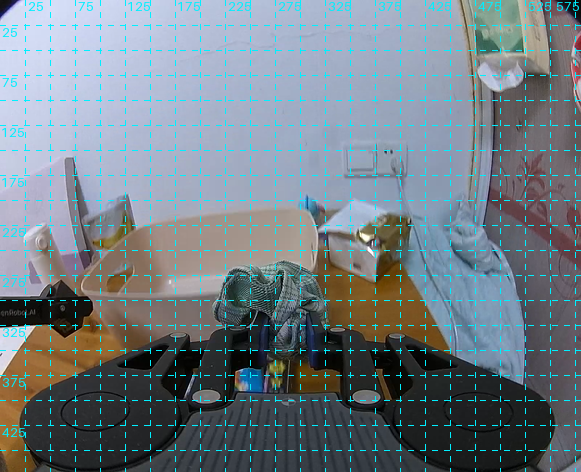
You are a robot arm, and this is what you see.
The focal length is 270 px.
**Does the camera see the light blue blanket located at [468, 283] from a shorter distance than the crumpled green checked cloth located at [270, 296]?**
no

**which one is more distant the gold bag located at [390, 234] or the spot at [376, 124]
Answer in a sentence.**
The spot at [376, 124] lies farther out.

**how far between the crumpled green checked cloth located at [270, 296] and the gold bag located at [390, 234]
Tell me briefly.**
Roughly 34.2 cm in a straight line.

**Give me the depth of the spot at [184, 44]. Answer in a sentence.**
Its depth is about 48.1 cm.

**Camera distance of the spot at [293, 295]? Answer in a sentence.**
That's 13.6 cm.

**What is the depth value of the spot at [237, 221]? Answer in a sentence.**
That's 42.2 cm.

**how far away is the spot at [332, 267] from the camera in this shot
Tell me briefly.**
About 47.0 cm.

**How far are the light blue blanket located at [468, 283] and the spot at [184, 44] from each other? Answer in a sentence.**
I'd say 83.8 cm.

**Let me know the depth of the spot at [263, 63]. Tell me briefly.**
About 52.1 cm.

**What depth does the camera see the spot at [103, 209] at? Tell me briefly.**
Depth: 47.2 cm.

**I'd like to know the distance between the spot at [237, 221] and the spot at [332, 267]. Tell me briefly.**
Best guess: 18.0 cm.

